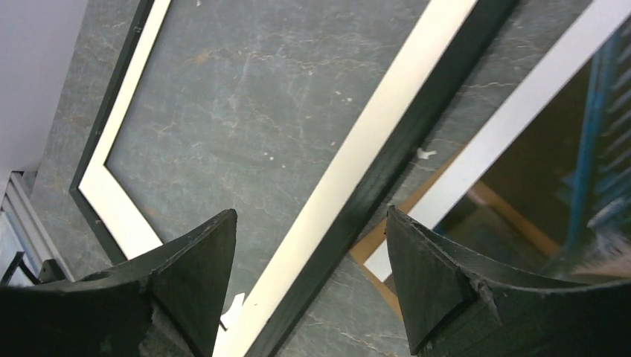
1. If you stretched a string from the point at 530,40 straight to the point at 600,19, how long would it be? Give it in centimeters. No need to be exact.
3 centimetres
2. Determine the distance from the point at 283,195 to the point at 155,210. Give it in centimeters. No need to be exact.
16 centimetres
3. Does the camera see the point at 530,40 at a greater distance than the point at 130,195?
No
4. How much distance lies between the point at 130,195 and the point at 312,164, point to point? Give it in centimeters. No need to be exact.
24 centimetres
